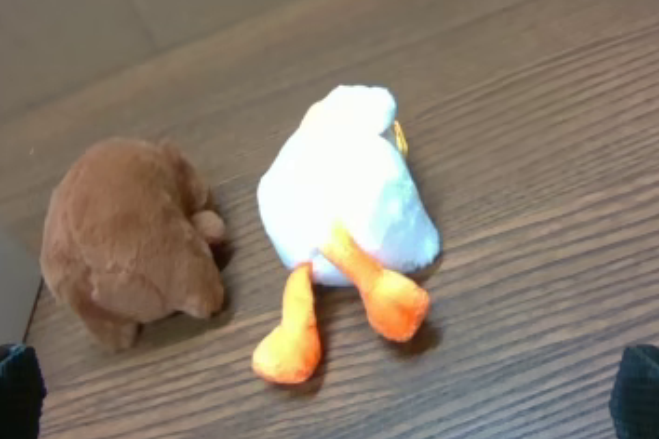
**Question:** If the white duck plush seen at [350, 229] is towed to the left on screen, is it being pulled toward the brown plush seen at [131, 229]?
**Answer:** Yes.

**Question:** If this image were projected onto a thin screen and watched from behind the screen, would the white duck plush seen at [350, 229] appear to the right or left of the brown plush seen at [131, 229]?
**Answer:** Left.

